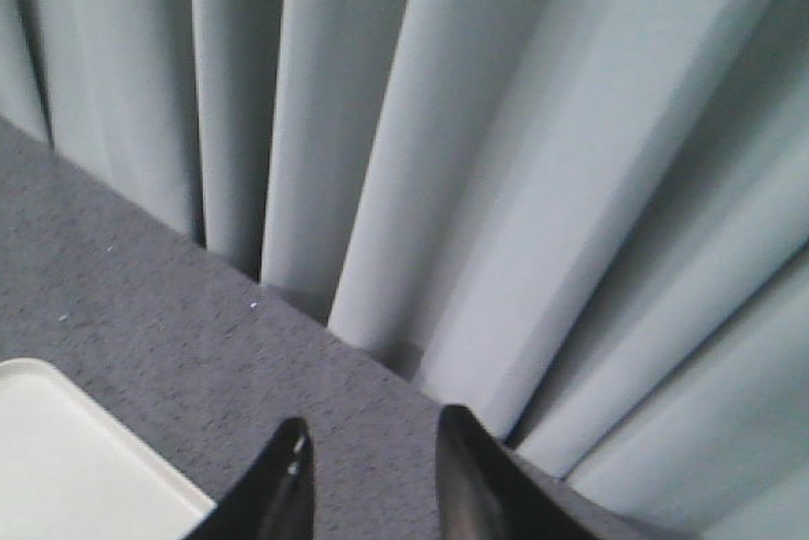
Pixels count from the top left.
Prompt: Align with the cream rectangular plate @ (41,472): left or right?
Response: left

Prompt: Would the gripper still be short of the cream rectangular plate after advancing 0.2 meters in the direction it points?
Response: Yep

